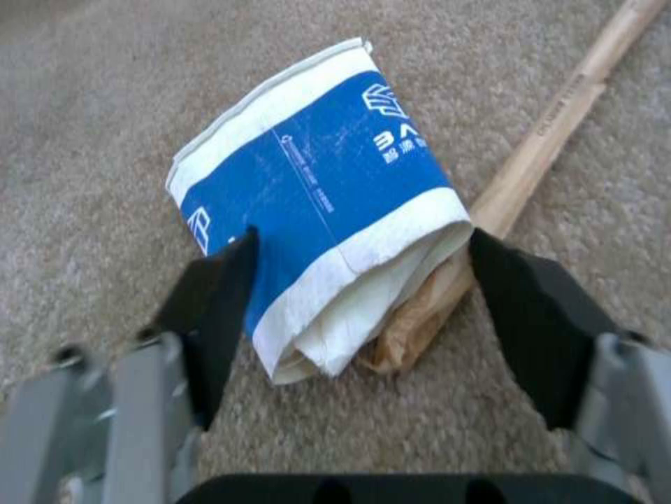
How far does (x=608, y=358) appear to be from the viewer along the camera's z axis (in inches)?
2.92

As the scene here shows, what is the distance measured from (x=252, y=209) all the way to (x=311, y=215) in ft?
0.097

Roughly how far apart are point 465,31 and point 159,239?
0.708 ft

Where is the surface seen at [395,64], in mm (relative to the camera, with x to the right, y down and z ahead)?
(40, -93, 225)

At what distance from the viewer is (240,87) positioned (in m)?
0.255

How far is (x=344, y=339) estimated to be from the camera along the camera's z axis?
120 mm

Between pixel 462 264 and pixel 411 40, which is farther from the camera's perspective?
pixel 411 40

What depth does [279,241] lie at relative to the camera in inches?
5.36

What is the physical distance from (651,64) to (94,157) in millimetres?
349

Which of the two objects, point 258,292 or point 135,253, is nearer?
point 258,292

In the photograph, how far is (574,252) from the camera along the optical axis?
0.130 meters

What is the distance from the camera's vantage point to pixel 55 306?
17.9cm

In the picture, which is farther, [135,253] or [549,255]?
[135,253]

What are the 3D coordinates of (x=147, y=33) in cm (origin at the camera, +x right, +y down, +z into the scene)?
(-20.0, -17.3, 35.9)

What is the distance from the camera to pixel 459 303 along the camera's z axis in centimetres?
13.0

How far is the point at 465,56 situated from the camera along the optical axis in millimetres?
212

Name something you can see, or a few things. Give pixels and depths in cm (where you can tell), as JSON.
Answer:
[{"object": "stick", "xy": [553, 132], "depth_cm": 14.7}, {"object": "cup", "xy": [314, 204]}]

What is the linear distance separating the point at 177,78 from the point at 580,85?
28.5 centimetres
